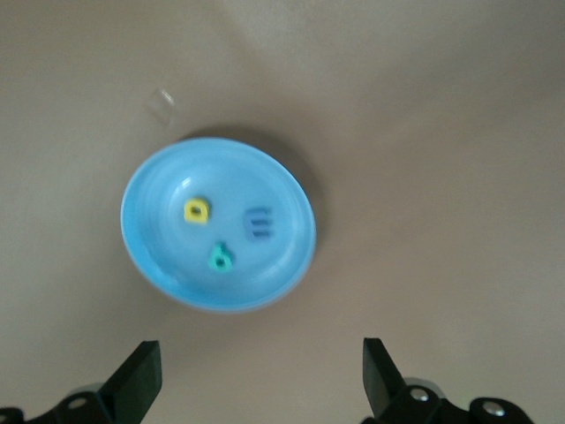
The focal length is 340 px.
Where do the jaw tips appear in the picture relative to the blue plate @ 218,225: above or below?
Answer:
below
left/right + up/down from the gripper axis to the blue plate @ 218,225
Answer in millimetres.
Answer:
left: 62 and up: 34
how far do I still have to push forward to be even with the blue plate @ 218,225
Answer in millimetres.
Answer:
207
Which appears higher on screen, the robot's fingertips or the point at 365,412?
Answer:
the robot's fingertips
